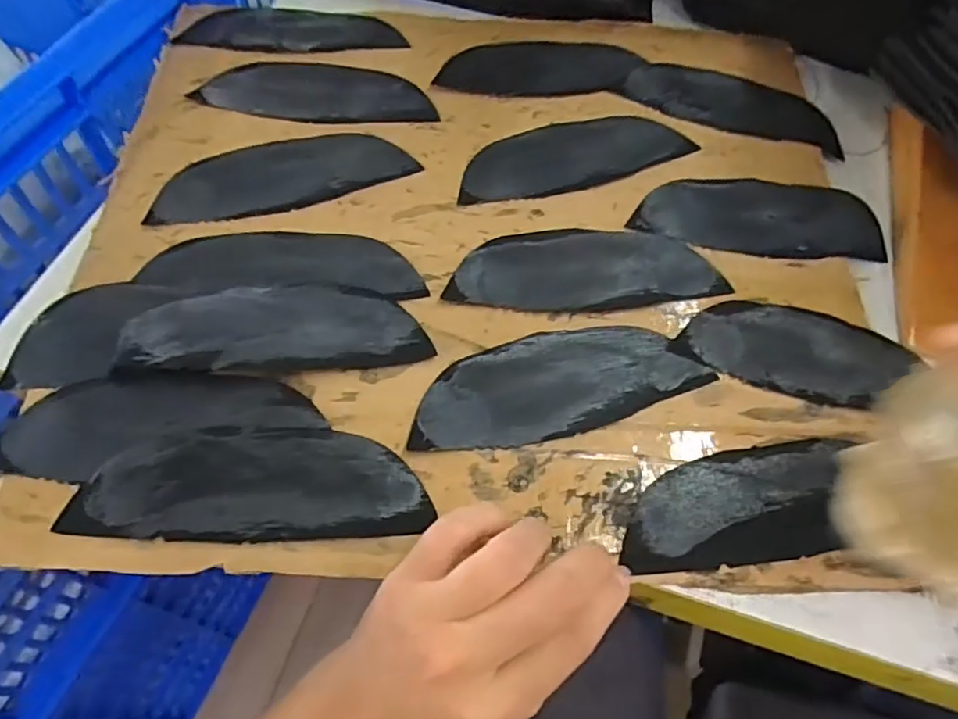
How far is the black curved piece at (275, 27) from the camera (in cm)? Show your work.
Edges: (172, 39), (406, 39)
Physical span ≈ 15.1 cm
Apparent span = 406 − 172 = 234 px
Focal length ≈ 620 px
Distance = focal length × physical span ÷ apparent span = 620 × 15.1 ÷ 234 = 40.0 cm
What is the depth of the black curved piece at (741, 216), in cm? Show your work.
Edges: (629, 219), (885, 245)
Physical span ≈ 13.9 cm
Apparent span = √((885 − 629)² + (245 − 219)²) = 257 px
Distance = focal length × physical span ÷ apparent span = 620 × 13.9 ÷ 257 = 33.5 cm
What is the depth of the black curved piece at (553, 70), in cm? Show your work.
Edges: (443, 64), (646, 64)
Physical span ≈ 12.7 cm
Apparent span = 646 − 443 = 203 px
Distance = focal length × physical span ÷ apparent span = 620 × 12.7 ÷ 203 = 38.8 cm
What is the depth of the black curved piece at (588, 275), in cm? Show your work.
Edges: (444, 288), (734, 290)
Physical span ≈ 14.7 cm
Apparent span = √((734 − 444)² + (290 − 288)²) = 290 px
Distance = focal length × physical span ÷ apparent span = 620 × 14.7 ÷ 290 = 31.4 cm
